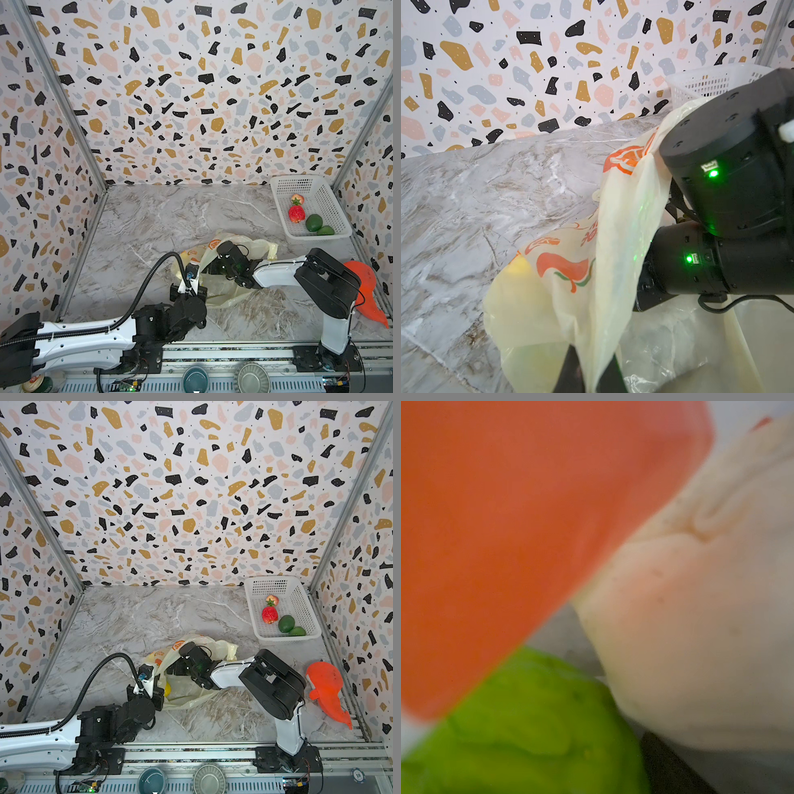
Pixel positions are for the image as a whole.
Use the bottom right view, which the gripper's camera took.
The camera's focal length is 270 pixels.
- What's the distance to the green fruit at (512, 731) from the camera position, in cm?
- 5.9cm.
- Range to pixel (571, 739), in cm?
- 6.5cm.
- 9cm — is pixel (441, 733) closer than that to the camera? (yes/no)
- Yes.
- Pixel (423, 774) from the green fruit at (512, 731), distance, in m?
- 0.022m.
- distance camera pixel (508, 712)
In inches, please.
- 2.4in.
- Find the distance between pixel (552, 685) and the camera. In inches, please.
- 2.7in.
